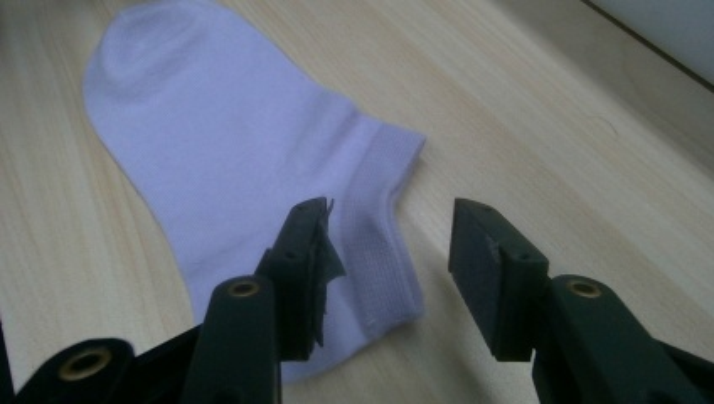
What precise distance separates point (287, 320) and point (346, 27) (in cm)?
14.5

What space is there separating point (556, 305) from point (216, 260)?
10.9 centimetres

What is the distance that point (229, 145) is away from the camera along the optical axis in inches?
5.90

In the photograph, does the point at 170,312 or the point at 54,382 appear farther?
the point at 170,312

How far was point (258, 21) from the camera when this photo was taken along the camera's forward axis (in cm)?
17.9

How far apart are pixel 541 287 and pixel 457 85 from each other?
10.7 centimetres

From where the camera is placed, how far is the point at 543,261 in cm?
6.7

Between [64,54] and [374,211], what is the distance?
7.22 inches

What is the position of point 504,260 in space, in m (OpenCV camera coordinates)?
(0.028, 0.011, 0.069)

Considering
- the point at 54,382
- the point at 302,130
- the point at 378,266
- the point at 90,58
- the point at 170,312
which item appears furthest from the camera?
the point at 90,58

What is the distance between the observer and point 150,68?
17.1 centimetres

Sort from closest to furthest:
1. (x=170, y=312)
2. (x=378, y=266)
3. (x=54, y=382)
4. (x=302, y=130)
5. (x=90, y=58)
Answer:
1. (x=54, y=382)
2. (x=378, y=266)
3. (x=170, y=312)
4. (x=302, y=130)
5. (x=90, y=58)

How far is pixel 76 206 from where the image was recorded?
0.474ft

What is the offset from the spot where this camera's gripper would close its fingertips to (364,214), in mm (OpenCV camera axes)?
(-6, -3, -2)

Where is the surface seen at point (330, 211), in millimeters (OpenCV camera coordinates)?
(-8, 3, 116)

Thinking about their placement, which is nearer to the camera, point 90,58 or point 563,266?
point 563,266

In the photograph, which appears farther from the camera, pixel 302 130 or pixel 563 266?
pixel 302 130

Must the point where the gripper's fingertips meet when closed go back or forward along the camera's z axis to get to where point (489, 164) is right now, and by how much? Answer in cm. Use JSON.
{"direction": "forward", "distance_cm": 2.4}

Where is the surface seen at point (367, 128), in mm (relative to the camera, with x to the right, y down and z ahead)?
(5, -29, 146)

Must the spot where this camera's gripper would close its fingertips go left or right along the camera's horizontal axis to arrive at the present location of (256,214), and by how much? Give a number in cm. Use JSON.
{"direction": "left", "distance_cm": 4.6}

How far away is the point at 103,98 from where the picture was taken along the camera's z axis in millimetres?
166

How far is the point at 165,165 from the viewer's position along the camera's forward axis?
14.9 cm

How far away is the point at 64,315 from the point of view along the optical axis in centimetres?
12.7

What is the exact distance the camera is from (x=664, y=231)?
12.0cm

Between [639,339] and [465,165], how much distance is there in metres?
0.090

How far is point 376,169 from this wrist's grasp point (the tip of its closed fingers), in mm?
20

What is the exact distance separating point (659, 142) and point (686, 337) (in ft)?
0.225
